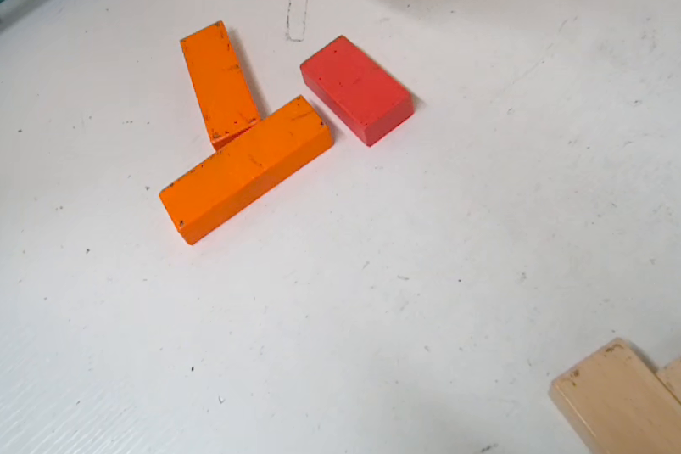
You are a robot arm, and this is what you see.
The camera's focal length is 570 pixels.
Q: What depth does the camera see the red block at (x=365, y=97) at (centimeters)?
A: 28.8 cm
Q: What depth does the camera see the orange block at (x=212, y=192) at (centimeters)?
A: 28.3 cm
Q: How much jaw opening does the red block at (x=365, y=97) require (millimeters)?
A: 33 mm
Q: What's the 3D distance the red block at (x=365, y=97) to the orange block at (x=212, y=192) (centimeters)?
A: 8.9 cm
